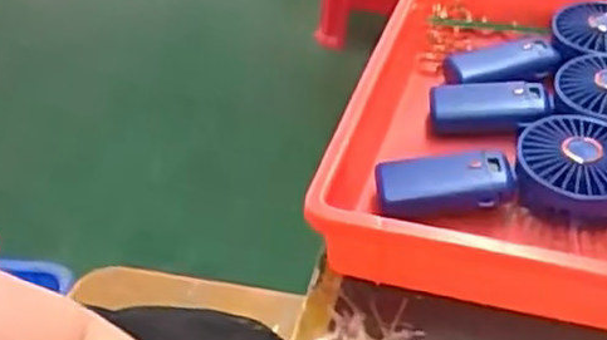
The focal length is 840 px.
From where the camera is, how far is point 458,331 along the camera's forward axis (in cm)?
52.1

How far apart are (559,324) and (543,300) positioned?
0.026 meters

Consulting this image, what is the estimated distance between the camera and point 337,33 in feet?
7.357

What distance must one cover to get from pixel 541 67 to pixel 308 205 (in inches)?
10.67

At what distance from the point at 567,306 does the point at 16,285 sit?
30.6 cm

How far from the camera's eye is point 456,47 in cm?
74.8

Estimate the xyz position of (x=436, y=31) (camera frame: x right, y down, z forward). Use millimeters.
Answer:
(121, -126, 754)

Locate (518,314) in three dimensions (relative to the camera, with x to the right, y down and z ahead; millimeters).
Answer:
(134, 90, 523)

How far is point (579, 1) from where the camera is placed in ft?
2.421

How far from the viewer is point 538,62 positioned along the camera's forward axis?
2.241ft

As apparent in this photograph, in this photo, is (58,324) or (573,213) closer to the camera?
(58,324)

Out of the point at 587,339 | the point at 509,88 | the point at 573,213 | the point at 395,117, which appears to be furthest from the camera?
the point at 395,117

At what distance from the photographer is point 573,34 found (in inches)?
27.38

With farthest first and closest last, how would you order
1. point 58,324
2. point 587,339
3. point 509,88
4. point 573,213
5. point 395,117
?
point 395,117
point 509,88
point 573,213
point 587,339
point 58,324

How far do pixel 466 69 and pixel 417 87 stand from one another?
0.057 metres

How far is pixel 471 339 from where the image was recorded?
51.7cm

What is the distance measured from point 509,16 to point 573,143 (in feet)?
0.739

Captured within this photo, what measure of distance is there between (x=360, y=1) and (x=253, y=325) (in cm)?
146.7

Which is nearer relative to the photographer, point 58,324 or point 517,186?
point 58,324

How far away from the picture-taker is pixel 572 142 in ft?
1.895

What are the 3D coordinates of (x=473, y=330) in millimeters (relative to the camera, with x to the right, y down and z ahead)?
(105, 100, 523)

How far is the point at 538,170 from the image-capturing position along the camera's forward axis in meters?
0.577
